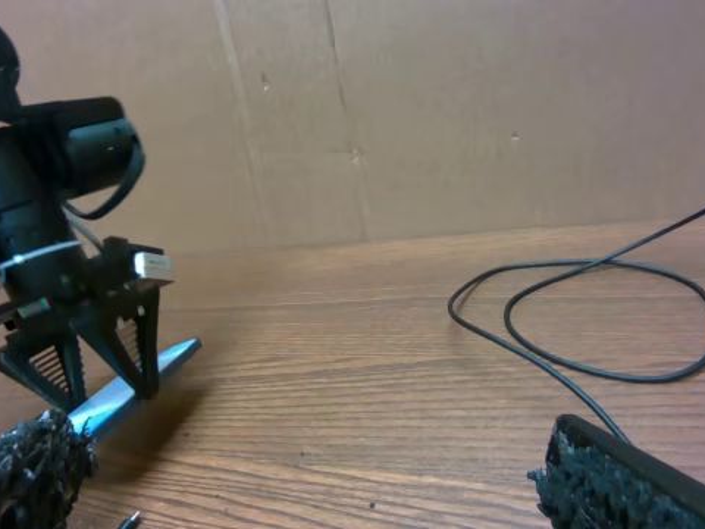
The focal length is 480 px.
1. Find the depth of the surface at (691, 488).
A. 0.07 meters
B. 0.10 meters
A
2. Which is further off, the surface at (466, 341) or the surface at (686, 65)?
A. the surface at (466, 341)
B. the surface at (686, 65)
B
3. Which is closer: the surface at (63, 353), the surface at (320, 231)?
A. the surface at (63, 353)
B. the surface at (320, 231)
A
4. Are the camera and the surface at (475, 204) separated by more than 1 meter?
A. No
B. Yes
A
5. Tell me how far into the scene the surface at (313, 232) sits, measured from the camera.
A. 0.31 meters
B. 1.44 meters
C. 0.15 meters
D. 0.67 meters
D
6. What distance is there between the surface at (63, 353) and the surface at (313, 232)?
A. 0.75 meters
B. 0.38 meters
B
